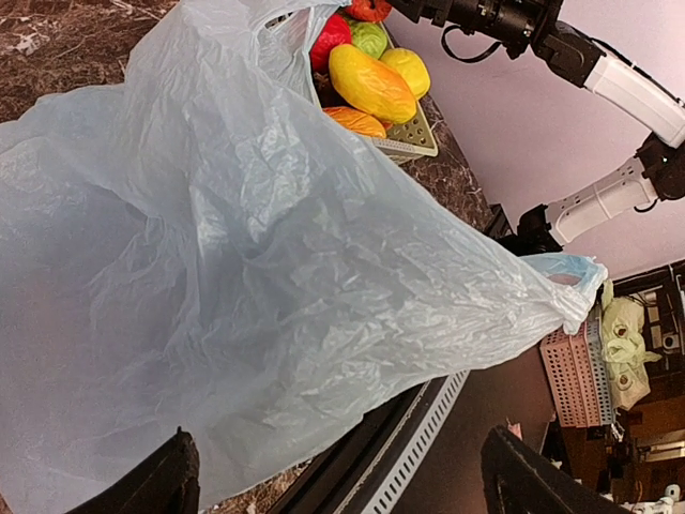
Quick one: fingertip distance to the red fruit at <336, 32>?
Distance from the claw tips to the red fruit at <336, 32> is estimated at 36.9 centimetres.

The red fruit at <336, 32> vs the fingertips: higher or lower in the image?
In the image, the red fruit at <336, 32> appears higher than the fingertips.

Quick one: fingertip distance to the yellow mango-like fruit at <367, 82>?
Distance from the claw tips to the yellow mango-like fruit at <367, 82> is estimated at 32.8 centimetres.

